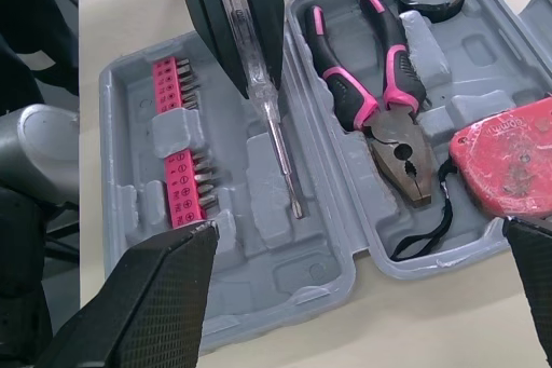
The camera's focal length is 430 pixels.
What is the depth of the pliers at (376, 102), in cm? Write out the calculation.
Actual size ≈ 4.9 cm
Endpoints: (337, 117), (422, 85)
Size in pixels = √((422 − 337)² + (117 − 85)²) = 91 px
Depth = focal length × actual size ÷ size in pixels = 430 × 4.9 ÷ 91 = 23.2 cm
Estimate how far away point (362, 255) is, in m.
0.213
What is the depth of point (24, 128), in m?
0.370
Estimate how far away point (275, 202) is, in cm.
21.1
